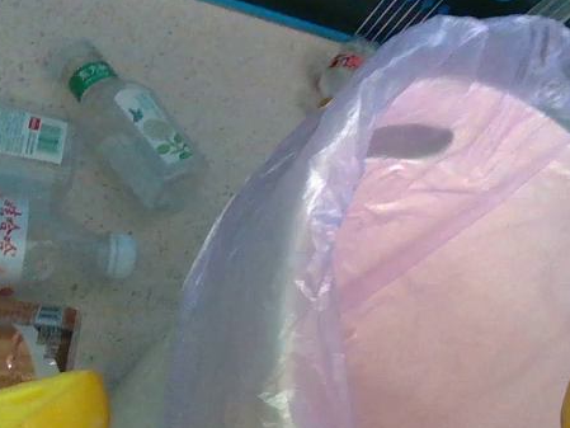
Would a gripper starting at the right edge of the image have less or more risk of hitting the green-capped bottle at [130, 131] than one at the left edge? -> less
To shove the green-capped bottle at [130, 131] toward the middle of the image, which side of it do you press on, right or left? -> left
